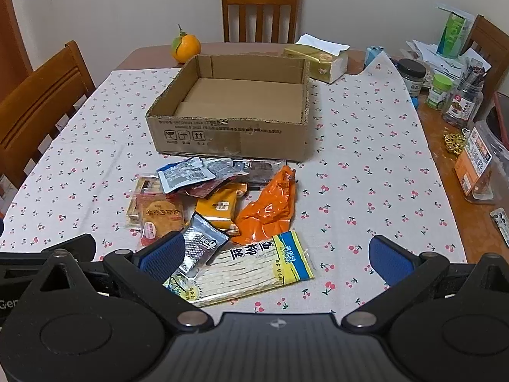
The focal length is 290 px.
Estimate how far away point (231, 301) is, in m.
0.301
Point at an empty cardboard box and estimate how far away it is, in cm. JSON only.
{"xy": [230, 136], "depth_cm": 42.7}
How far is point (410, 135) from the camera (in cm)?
51.9
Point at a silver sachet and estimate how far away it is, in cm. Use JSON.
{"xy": [200, 244], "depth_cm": 32.6}
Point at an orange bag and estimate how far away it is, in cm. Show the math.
Pixel: (267, 209)
Edges: (242, 244), (295, 187)
Size in pixels = √((295 - 242)² + (244 - 187)²) = 78 px
True size ≈ 10.7 cm
Depth = focal length × true size / size in pixels = 290 × 10.7 / 78 = 39.8 cm
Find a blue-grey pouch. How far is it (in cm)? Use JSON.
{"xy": [184, 175], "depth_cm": 38.4}
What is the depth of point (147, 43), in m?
1.426
